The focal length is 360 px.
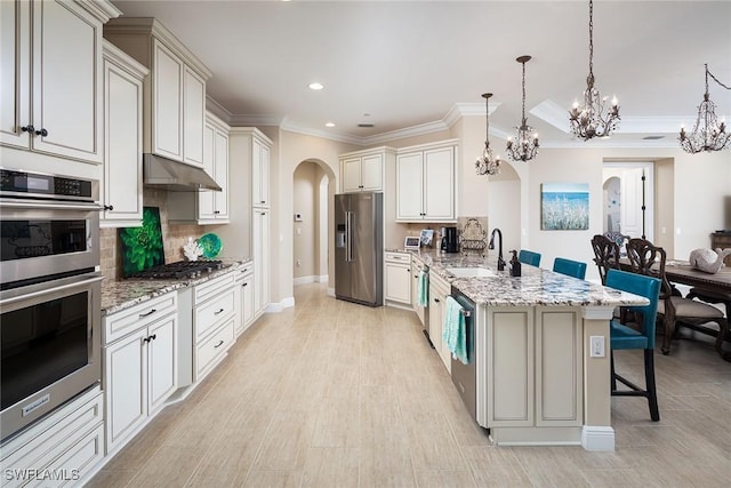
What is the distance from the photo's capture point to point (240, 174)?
15.0 ft

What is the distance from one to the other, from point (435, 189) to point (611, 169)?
5.06m

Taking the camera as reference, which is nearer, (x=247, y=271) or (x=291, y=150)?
(x=247, y=271)

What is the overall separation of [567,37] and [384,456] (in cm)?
355

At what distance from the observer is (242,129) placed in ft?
14.9

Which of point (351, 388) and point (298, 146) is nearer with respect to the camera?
point (351, 388)

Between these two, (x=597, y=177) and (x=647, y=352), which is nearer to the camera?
(x=647, y=352)

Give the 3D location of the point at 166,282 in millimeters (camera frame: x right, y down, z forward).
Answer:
(-1466, 286, 2650)

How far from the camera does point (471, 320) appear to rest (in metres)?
2.32

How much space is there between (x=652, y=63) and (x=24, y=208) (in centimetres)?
527

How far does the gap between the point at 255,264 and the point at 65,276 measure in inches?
118

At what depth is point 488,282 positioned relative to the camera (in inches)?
103

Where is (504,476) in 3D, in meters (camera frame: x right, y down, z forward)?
(0.73, 1.23, 1.91)

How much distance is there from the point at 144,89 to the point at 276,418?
8.49 feet

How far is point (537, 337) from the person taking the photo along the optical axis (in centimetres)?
216

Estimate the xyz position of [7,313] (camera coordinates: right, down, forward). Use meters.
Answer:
(-1.38, 0.27, 1.39)

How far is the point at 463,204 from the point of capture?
5.08m

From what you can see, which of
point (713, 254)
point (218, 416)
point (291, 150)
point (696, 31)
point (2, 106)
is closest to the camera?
point (2, 106)

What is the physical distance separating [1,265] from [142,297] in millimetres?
866

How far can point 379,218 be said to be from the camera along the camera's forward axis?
5758mm

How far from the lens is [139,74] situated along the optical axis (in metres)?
2.60

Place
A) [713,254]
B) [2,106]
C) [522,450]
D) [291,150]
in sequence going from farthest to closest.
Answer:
[291,150]
[713,254]
[522,450]
[2,106]

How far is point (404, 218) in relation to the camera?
19.1 ft
